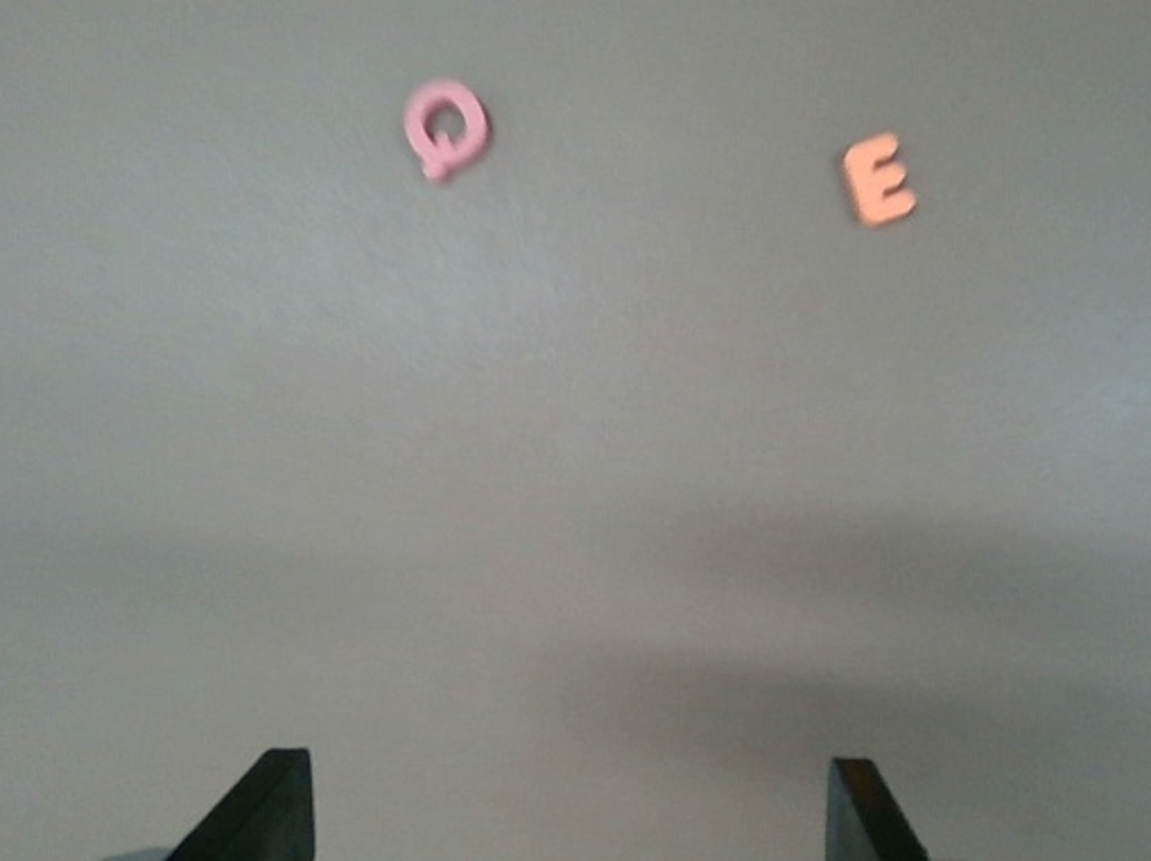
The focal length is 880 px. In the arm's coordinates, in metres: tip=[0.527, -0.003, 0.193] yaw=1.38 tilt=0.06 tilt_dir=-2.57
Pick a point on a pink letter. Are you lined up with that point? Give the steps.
Pink letter: pixel (442, 152)
Where the gripper would land: (622, 593)
Gap right in the picture: about -0.069 m
Gap up in the picture: about 0.182 m
Picture right, in the arm's axes = (cos(yaw), sin(yaw)) = (cos(1.38), sin(1.38)) = (0.190, 0.982)
Picture up, in the arm's axes = (-sin(yaw), cos(yaw)) = (-0.982, 0.190)
Move = gap right * picture right + gap up * picture up = -0.069 * (0.190, 0.982) + 0.182 * (-0.982, 0.190) = (-0.192, -0.033) m
New position = tip + move = (0.527, -0.003) + (-0.192, -0.033) = (0.335, -0.036) m
Distance to move = sqrt((-0.192)^2 + (-0.033)^2) = 0.195 m
Lined up (within 0.02 m)? 0.195 >= 0.02, so no
